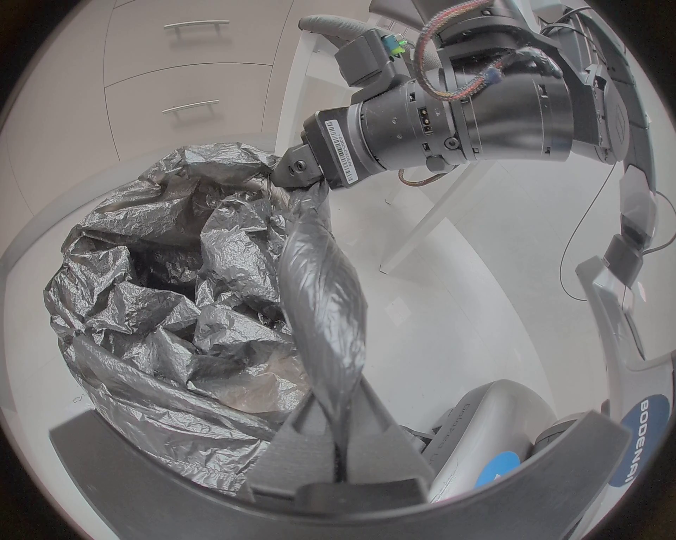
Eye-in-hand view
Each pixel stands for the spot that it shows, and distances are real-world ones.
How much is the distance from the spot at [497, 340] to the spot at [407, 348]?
49.6 cm

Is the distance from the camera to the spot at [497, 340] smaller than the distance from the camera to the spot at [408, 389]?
no

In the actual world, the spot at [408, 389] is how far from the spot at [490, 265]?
85.2 cm

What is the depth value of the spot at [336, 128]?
9.1 cm

